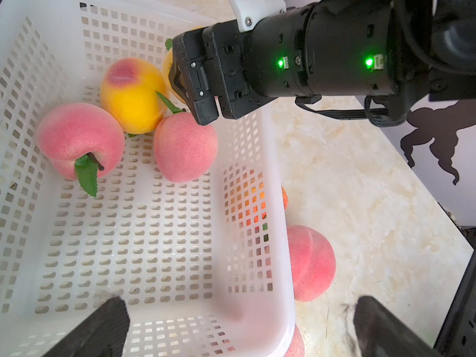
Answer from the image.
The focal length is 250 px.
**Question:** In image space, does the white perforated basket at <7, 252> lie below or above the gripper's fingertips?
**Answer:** Above

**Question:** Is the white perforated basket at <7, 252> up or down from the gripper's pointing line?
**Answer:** Down

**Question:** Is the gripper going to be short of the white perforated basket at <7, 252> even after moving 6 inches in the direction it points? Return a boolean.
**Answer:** False

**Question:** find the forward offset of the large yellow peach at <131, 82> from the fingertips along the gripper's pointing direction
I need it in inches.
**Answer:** Approx. 8.6 inches

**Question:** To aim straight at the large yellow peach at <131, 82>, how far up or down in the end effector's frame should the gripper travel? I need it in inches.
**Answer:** Up 2.0 inches

